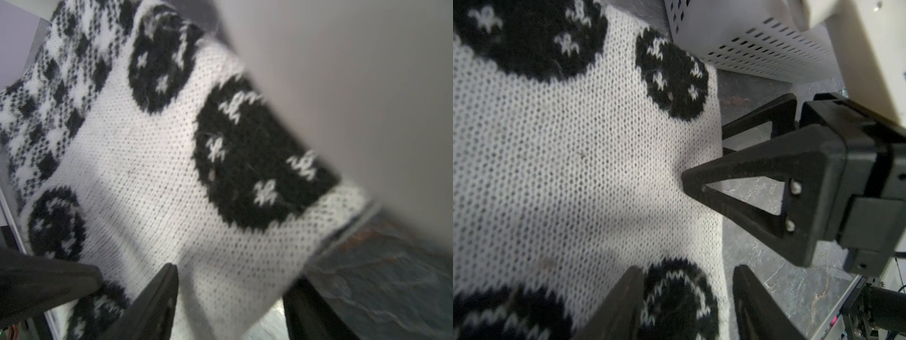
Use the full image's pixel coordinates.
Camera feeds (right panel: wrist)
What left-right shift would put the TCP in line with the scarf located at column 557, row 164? That's 2.6 inches to the left.
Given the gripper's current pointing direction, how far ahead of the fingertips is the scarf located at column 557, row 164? Estimated 1.1 inches.
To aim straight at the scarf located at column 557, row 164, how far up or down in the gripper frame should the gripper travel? Roughly 1.7 inches up.
